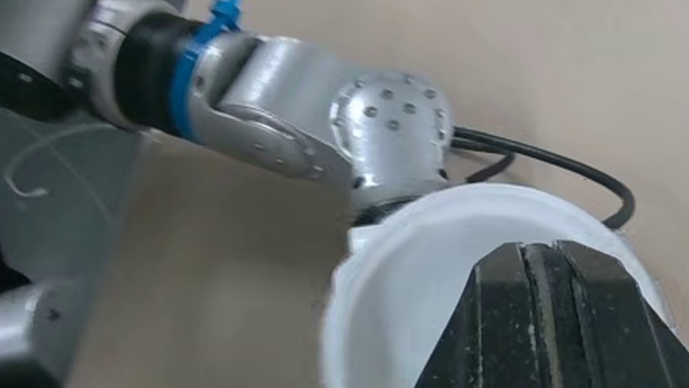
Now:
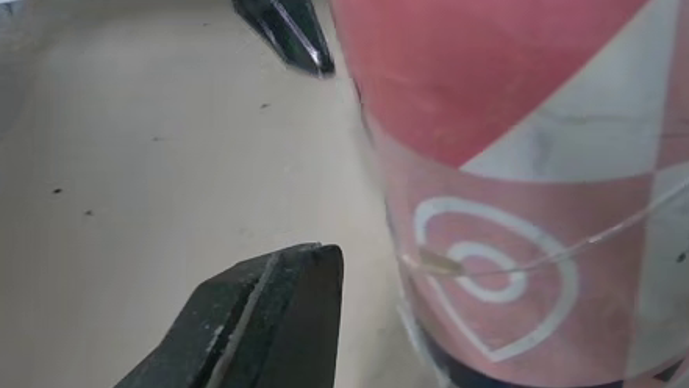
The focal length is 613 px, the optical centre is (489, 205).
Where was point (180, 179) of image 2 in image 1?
out of view
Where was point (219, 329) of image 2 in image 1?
on the gripper
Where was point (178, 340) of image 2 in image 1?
on the gripper
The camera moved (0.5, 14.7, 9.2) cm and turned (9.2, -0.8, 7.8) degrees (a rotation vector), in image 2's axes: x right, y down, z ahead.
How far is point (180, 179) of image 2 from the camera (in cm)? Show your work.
Match in image 1: out of view, so can't triangulate
Estimated depth ≈ 15.4 cm
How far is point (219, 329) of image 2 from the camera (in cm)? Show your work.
Match in image 1: it moves with the camera, so can't triangulate
Estimated depth ≈ 6.7 cm
